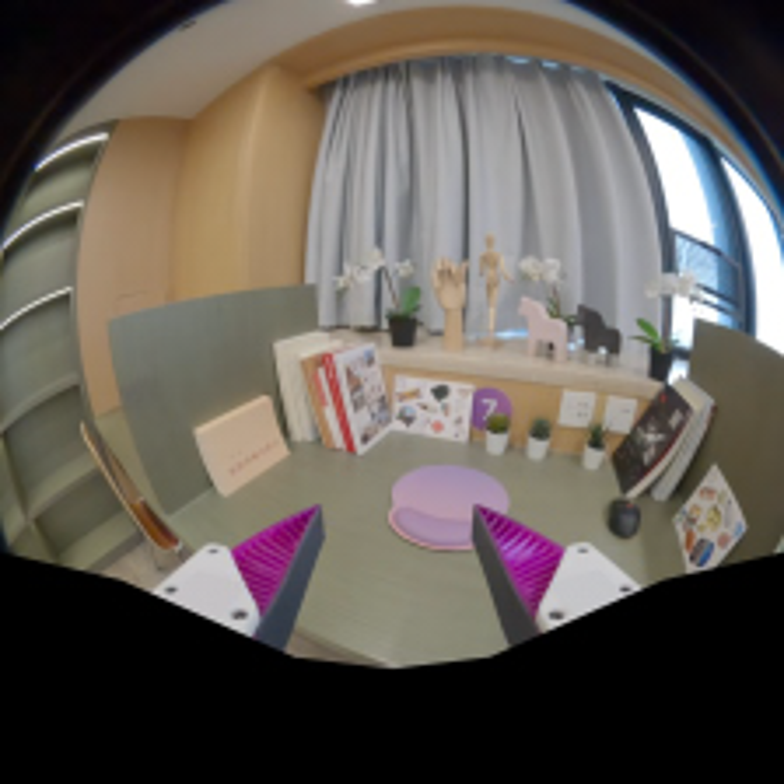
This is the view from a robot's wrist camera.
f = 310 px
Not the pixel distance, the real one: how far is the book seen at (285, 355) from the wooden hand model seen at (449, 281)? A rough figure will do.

I'd say 45 cm.

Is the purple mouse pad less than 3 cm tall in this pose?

yes

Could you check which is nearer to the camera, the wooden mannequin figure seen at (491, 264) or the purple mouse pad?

The purple mouse pad is the nearer one.

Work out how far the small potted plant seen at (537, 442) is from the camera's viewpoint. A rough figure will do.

Close to 65 cm.

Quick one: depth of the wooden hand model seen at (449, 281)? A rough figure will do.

Its depth is about 74 cm.

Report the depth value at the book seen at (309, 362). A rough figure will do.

About 70 cm.

